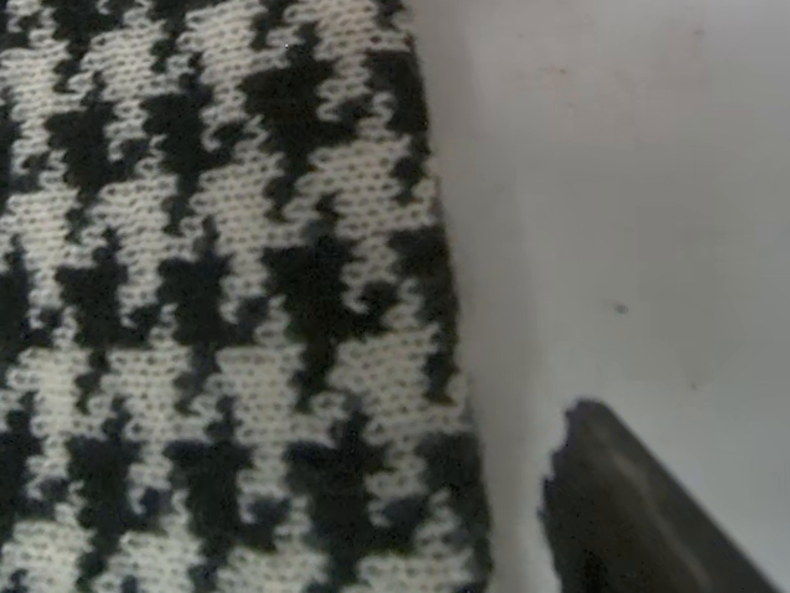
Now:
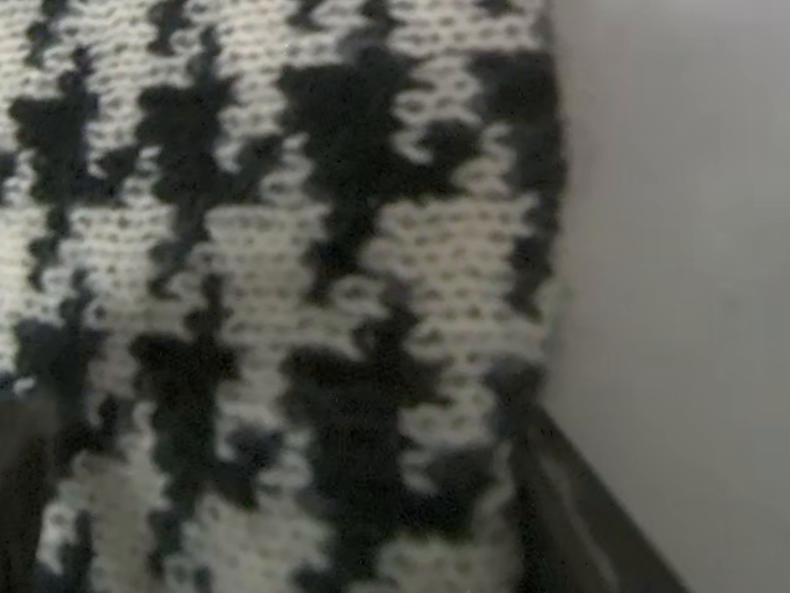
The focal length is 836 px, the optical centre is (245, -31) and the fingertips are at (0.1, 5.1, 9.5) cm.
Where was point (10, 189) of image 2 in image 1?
[58, 336]
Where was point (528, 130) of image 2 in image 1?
[429, 281]
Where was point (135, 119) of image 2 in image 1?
[156, 284]
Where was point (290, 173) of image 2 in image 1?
[275, 323]
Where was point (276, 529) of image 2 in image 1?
[289, 562]
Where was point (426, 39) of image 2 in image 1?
[359, 226]
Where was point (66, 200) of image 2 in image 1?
[104, 345]
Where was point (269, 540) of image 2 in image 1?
[285, 570]
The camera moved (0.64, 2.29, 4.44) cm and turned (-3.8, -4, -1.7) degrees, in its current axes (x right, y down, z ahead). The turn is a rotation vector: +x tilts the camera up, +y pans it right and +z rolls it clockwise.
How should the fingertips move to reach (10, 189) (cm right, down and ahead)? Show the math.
Same point in image 1: (58, 336)
Lens distortion: small
Corrected for the turn = (58, 336) rotated by (3.8, 4, 1.7) degrees = (113, 263)
Disparity in x = 113 − 10 = 103 px
Pixels from centre = 113 − 245 = -132 px
Depth = (focal length × move right − pixels from centre × move ahead) / disparity = (836 × 0.64 − (-132) × 4.44) / 103 = (535.04 − (-586.08)) / 103 = 1121.12 / 103 = 10.9 cm
Right of the camera ≈ -3.1 cm
Down from the camera ≈ 2.7 cm
From the fingertips = (right, down, depth) − fingertips = (-3.1, 2.7, 10.9) − (0.1, 5.1, 9.5) = (-3.2, -2.4, 1.4) cm
Is that point where the fingertips would close? no
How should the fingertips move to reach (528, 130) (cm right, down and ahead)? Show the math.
Same point in image 1: (429, 281)
Lens distortion: small, but non-square pixels can throw off triangulation
Depth ≈ 8.3 cm
Right of the camera = (x − centre x) × depth / focal length = (528 − 245) × 8.3 / 836 = 2.8 cm
Down from the camera = (y − centre y) × depth / focal length = (130 − (-31)) × 8.3 / 836 = 1.6 cm
From the fingertips = (right, down, depth) − fingertips = (2.8, 1.6, 8.3) − (0.1, 5.1, 9.5) = (2.7, -3.5, -1.2) cm
Is that point where the fingertips would close? no
